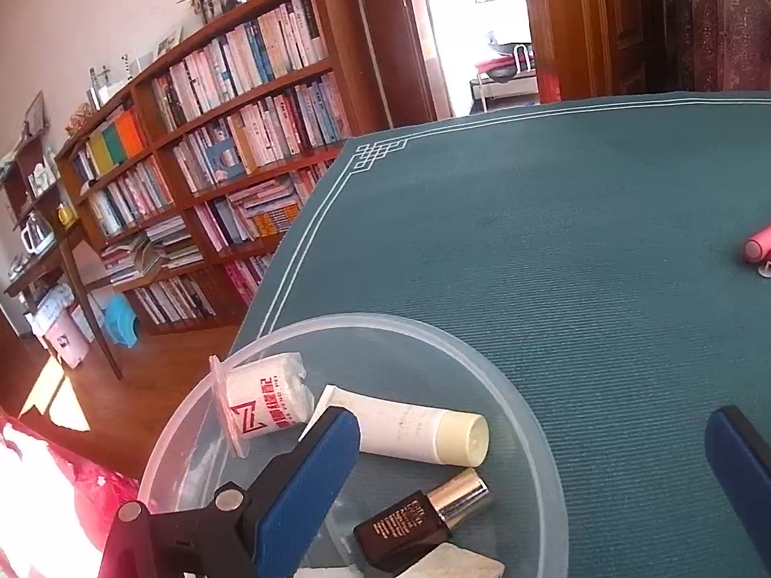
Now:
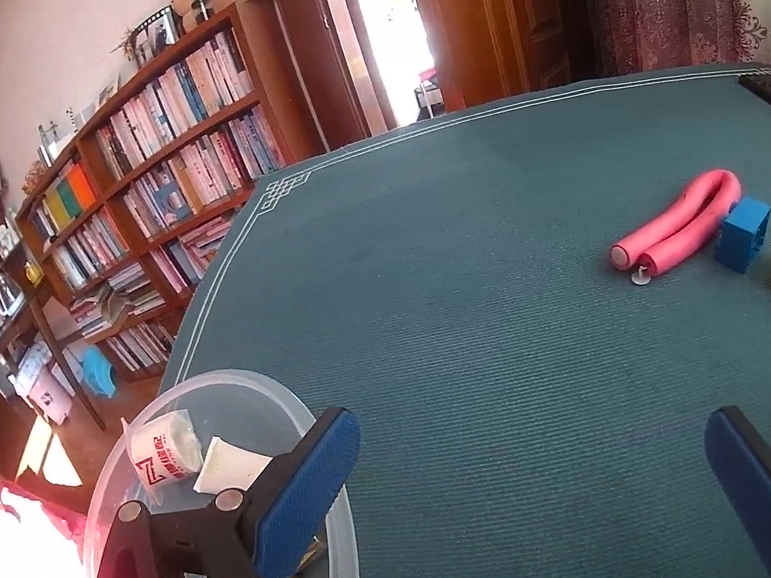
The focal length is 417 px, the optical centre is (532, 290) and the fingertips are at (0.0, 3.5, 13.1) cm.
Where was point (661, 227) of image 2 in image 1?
out of view
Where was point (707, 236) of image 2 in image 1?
out of view
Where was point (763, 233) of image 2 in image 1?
out of view
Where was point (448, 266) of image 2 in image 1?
[586, 241]
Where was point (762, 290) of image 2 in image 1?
out of view
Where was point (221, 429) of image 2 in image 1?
[338, 376]
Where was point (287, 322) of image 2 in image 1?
[408, 276]
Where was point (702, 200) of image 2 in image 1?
out of view
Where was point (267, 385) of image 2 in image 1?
[412, 327]
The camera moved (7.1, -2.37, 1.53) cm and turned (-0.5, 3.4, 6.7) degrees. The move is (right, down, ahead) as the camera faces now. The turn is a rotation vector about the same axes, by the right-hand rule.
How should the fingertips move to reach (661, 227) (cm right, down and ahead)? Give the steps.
Match in image 1: out of view, so can't triangulate
Depth ≈ 23.6 cm
Right of the camera ≈ 7.6 cm
Down from the camera ≈ -3.8 cm
Offset = (right, down, depth) − fingertips = (7.6, -3.8, 23.6) − (0.0, 3.5, 13.1) = (7.6, -7.3, 10.5) cm
Would closing now pinch that exact spot? no
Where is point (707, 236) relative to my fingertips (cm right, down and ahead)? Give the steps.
Match in image 1: out of view, so can't triangulate
Depth ≈ 23.6 cm
Right of the camera ≈ 10.6 cm
Down from the camera ≈ -3.3 cm
Offset = (right, down, depth) − fingertips = (10.6, -3.3, 23.6) − (0.0, 3.5, 13.1) = (10.6, -6.8, 10.5) cm
Would closing now pinch that exact spot? no
